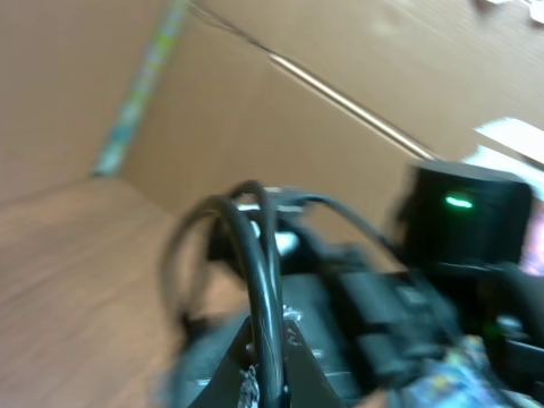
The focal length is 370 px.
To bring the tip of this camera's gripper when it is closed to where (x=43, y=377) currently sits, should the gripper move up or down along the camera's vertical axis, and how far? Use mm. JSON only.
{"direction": "down", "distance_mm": 180}

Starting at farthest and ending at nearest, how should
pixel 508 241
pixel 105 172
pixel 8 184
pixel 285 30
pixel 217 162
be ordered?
pixel 105 172
pixel 217 162
pixel 285 30
pixel 8 184
pixel 508 241

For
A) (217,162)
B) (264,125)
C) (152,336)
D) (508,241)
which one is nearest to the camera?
(508,241)

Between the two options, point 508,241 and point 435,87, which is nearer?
point 508,241

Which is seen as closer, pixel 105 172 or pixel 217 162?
pixel 217 162

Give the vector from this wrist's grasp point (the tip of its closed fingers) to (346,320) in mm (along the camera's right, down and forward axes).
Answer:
(34, 20, 75)

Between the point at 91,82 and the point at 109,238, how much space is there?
0.291m

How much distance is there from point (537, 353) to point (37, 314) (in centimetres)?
57.4

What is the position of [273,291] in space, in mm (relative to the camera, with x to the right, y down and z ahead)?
(0, 19, 81)

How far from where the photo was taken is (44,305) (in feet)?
1.744

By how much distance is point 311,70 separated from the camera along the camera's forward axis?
2.384 ft

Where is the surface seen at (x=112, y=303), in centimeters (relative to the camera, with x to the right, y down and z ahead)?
(-25.7, 16.0, 59.6)

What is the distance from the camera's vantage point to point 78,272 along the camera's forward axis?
0.611 m

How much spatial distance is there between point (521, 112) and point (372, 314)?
0.673 m

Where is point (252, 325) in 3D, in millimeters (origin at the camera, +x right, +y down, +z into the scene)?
(-4, 26, 79)

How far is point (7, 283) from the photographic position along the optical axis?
528mm

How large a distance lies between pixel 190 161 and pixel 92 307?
0.391m

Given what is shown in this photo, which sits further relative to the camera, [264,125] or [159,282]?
[264,125]

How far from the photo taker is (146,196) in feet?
2.976

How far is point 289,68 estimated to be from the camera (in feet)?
2.415

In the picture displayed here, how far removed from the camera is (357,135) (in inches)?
29.02

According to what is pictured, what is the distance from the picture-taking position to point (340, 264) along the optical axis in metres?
0.184

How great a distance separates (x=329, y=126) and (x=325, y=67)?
4.48 inches

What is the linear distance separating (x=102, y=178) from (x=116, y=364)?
1.627ft

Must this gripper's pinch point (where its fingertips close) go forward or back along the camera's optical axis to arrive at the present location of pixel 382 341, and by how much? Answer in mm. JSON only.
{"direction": "forward", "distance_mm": 58}

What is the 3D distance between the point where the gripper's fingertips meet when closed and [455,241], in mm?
152

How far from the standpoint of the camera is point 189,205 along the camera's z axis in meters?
0.881
